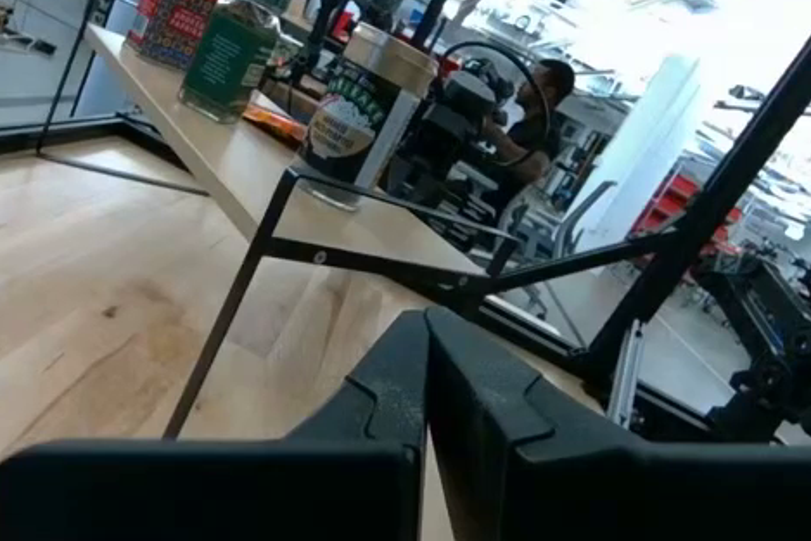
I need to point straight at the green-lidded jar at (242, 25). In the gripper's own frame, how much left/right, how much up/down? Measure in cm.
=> Left by 10.5 cm; up by 6.0 cm.
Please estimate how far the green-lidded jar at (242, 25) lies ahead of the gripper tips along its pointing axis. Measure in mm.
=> Roughly 337 mm.
